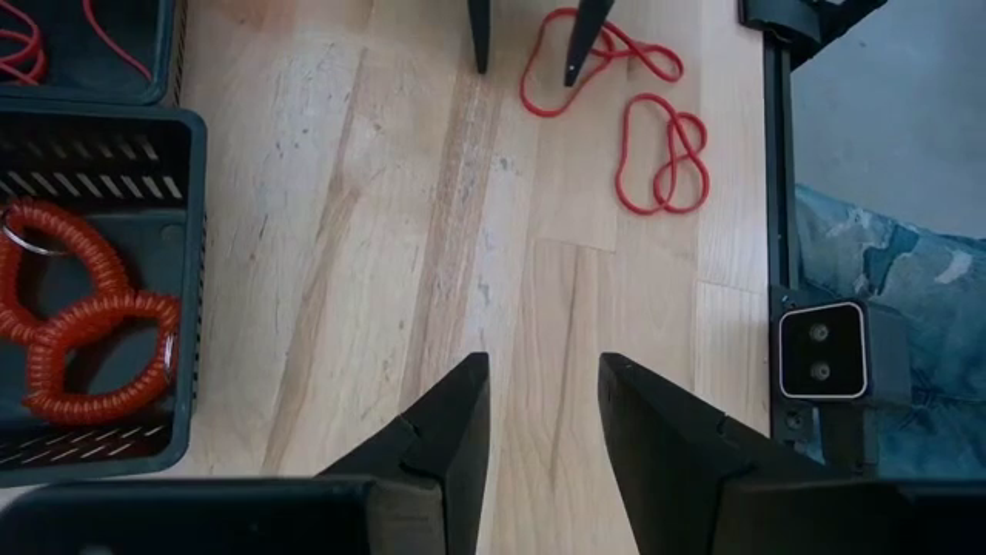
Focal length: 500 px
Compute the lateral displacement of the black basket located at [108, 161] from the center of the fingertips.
Approximately 14.8 centimetres left.
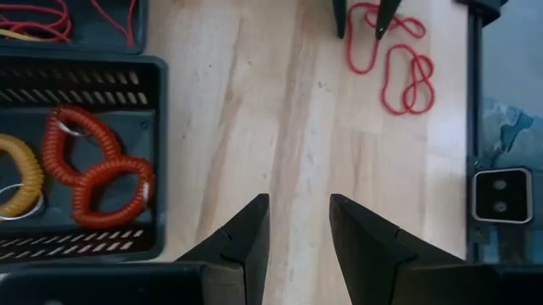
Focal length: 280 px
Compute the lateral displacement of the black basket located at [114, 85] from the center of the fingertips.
Approximately 11.2 centimetres left.
